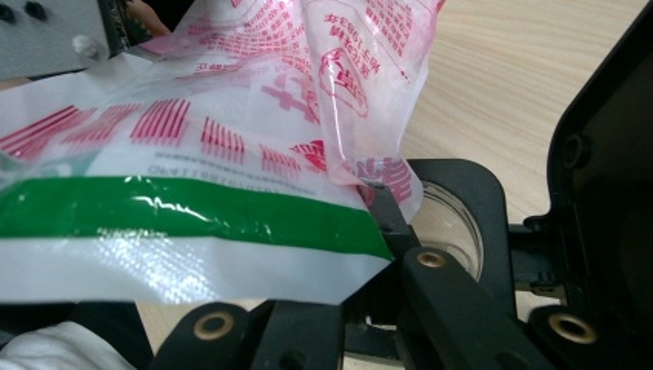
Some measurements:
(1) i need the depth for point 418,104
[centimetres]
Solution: 25.6 centimetres.
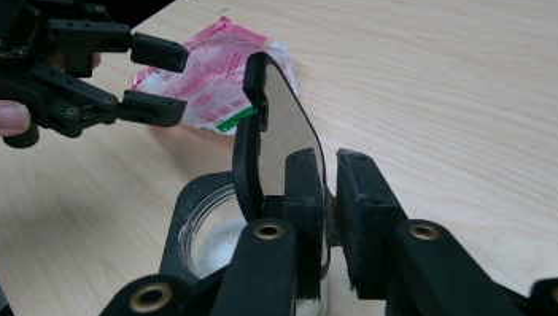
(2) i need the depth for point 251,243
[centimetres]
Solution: 6.7 centimetres.
